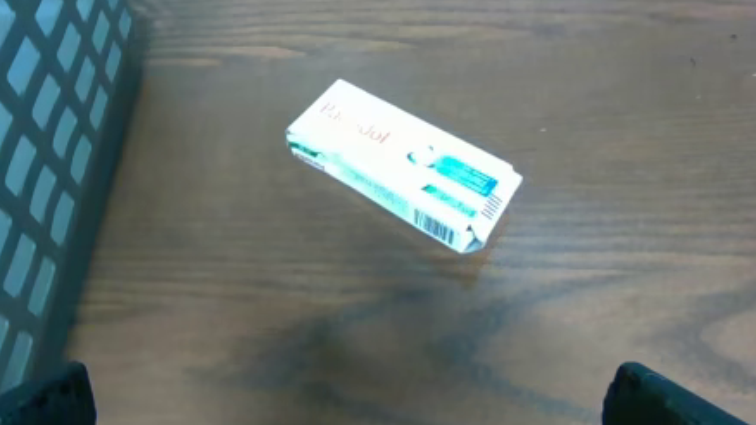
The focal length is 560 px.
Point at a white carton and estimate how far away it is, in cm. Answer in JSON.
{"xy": [437, 182], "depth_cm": 30.1}
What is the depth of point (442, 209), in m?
0.294
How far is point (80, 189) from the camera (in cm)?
29.7
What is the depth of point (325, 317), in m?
0.295
